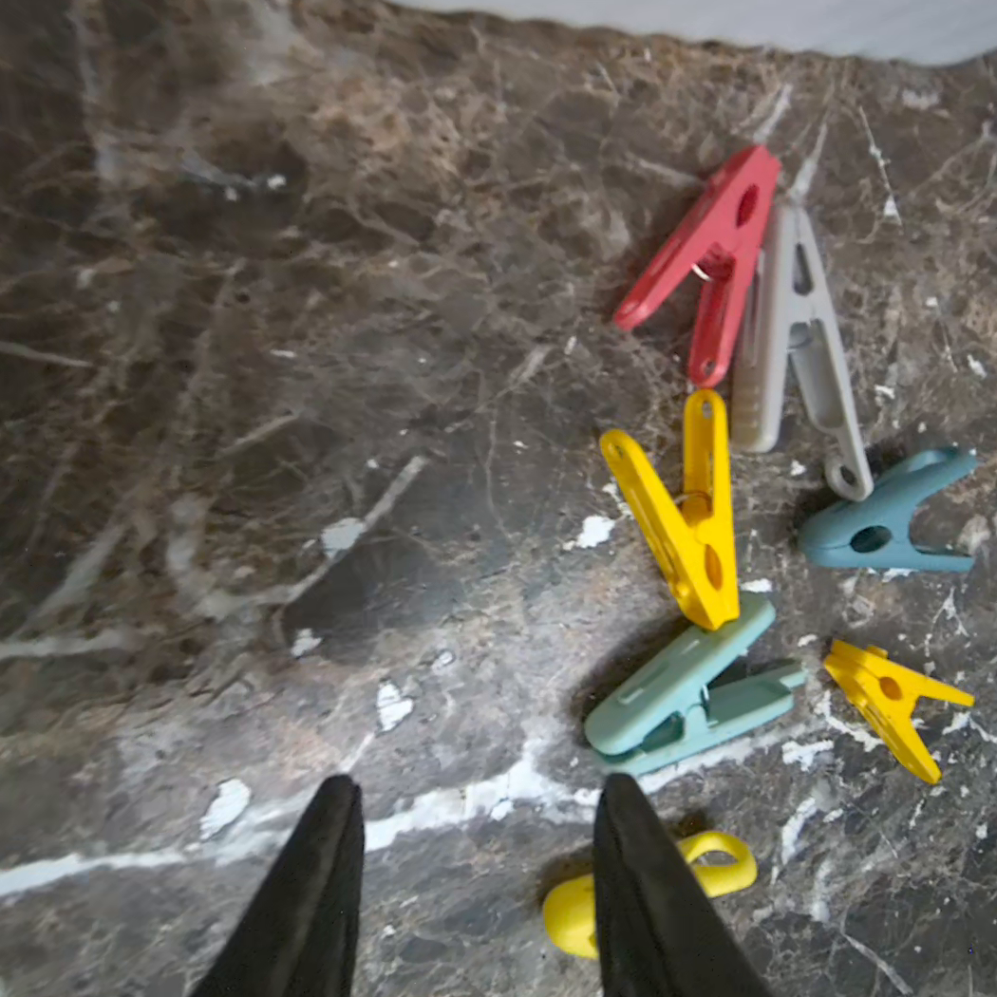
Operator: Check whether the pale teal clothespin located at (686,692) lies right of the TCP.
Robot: Yes
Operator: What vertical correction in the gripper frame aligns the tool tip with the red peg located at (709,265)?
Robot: 0.054 m up
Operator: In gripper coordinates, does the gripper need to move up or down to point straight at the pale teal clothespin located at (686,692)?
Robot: Down
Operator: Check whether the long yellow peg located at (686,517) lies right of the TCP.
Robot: Yes
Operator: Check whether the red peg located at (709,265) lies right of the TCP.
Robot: Yes
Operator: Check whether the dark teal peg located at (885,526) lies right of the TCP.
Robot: Yes
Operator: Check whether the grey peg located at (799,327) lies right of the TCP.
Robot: Yes
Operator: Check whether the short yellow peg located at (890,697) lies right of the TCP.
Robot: Yes
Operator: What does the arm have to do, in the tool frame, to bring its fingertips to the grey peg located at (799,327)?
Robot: 0.087 m right, 0.039 m up, 0.105 m forward
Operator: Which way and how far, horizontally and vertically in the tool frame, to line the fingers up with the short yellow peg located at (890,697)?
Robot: 0.124 m right, 0.059 m down
